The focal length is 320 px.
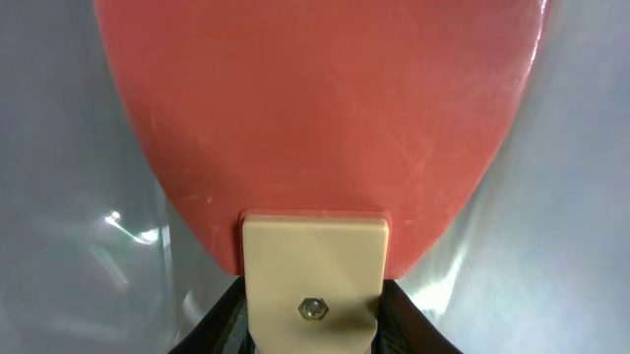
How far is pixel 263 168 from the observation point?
0.246ft

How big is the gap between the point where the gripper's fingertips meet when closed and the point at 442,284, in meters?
0.126

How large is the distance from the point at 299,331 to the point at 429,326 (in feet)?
0.112

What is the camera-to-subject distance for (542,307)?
200 mm

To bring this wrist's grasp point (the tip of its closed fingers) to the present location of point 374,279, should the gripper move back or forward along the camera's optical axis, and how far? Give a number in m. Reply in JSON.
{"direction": "back", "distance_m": 0.017}

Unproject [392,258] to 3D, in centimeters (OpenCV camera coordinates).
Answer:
(2.0, 2.1, 8.3)

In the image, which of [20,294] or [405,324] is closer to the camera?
[405,324]

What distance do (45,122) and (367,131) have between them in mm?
154

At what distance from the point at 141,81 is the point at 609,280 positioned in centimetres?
26.4

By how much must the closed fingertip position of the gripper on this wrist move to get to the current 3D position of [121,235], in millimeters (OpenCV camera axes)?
(-103, -3, 74)

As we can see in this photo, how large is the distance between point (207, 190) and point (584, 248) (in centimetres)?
21.2

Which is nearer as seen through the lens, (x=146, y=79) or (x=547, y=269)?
(x=146, y=79)

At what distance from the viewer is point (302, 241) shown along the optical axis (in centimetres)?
7.5

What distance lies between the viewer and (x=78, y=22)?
12.7cm

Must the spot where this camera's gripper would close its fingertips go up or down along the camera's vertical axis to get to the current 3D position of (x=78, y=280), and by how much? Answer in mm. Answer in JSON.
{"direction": "down", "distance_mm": 26}

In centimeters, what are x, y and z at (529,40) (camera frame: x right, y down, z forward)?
(4.6, -3.0, 6.9)

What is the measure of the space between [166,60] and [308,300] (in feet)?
0.212

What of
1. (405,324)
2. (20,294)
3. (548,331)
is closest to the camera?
(405,324)

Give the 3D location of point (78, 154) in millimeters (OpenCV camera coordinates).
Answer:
(-113, -11, 150)

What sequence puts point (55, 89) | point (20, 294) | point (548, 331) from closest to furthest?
1. point (55, 89)
2. point (20, 294)
3. point (548, 331)

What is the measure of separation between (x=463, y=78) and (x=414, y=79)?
1.1 cm

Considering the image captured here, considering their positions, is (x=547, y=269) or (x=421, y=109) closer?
(x=421, y=109)

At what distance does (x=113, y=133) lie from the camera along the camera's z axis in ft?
0.477

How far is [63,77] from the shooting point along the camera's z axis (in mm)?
135

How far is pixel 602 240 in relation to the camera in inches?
7.09

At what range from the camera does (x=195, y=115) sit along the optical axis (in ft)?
0.239

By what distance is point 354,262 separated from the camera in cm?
7.7
